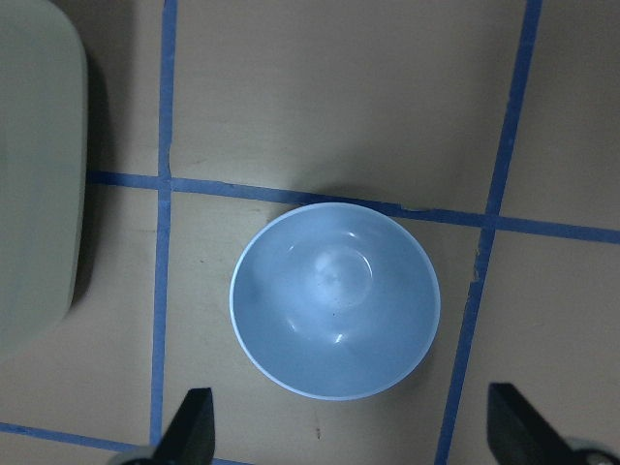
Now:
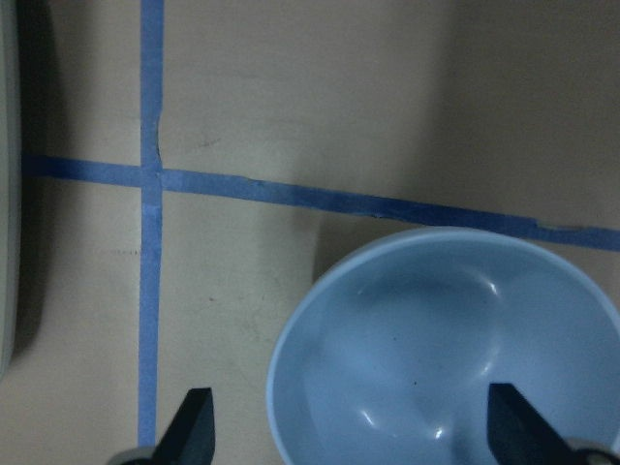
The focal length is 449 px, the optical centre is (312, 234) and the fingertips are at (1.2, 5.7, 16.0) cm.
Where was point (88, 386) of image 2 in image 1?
[120, 323]
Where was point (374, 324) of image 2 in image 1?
[302, 271]
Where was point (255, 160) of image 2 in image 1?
[227, 171]
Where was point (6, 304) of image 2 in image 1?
[73, 262]
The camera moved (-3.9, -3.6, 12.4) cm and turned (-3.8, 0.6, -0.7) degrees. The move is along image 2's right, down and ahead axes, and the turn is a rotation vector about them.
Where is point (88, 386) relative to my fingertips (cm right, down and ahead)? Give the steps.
In image 1: (120, 323)
Lens distortion: small
With the camera's turn undone = (120, 323) rotated by (3.8, -0.6, 0.7) degrees = (116, 290)
Parallax in y = 290 - 386 = -96 px
Pixels from centre = 290 - 234 = 56 px
Depth = (focal length * move down - pixels from centre * move ahead) / parallax = (449 * (-3.6) - 56 * 12.4) / (-96) = (-1616.4 - 694.4) / (-96) = -2310.8 / (-96) = 24.1 cm
Right of the camera = (x - centre x) * depth / focal length = (88 - 312) * 24.1 / 449 = -12.0 cm
Down from the camera = (y - centre y) * depth / focal length = (386 - 234) * 24.1 / 449 = 8.2 cm
Offset = (right, down, depth) - fingertips = (-12.0, 8.2, 24.1) - (1.2, 5.7, 16.0) = (-13.2, 2.5, 8.1) cm
Would closing now pinch that exact spot? no
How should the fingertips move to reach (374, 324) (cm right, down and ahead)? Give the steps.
In image 1: (302, 271)
Lens distortion: small
With the camera's turn undone = (302, 271) rotated by (3.8, -0.6, 0.7) degrees = (297, 241)
Parallax in y = 241 - 324 = -83 px
Pixels from centre = 241 - 234 = 7 px
Depth = (focal length * move down - pixels from centre * move ahead) / parallax = (449 * (-3.6) - 7 * 12.4) / (-83) = (-1616.4 - 86.8) / (-83) = -1703.2 / (-83) = 20.5 cm
Right of the camera = (x - centre x) * depth / focal length = (374 - 312) * 20.5 / 449 = 2.8 cm
Down from the camera = (y - centre y) * depth / focal length = (324 - 234) * 20.5 / 449 = 4.1 cm
Offset = (right, down, depth) - fingertips = (2.8, 4.1, 20.5) - (1.2, 5.7, 16.0) = (1.6, -1.6, 4.5) cm
Would closing now pinch that exact spot? no
